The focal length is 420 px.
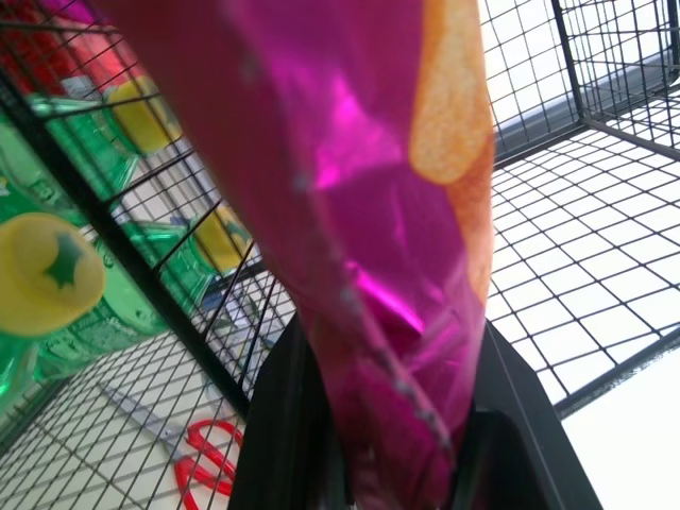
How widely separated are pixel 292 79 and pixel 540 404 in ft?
0.185

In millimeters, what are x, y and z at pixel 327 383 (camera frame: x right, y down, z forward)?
(-1, 19, 61)

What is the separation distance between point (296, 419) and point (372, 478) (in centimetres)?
1.5

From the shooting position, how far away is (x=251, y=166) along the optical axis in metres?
0.050

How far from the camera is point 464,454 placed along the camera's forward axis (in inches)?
2.41

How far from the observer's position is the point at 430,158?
5.5 centimetres

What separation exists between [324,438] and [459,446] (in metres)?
0.020

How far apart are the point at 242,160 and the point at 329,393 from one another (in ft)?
0.115

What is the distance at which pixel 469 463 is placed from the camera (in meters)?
0.061

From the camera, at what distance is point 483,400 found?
61 mm

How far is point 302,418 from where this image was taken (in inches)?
2.47

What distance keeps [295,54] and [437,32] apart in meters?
0.019

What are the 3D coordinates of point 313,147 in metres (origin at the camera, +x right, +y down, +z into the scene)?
(-0.002, -0.012, 0.048)

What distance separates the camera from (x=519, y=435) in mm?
58

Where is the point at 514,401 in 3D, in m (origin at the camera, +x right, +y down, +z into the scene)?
(0.026, 0.022, 0.061)

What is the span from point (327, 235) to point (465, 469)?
4.1 cm

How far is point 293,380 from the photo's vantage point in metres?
0.066

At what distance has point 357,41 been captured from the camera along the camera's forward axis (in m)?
0.047
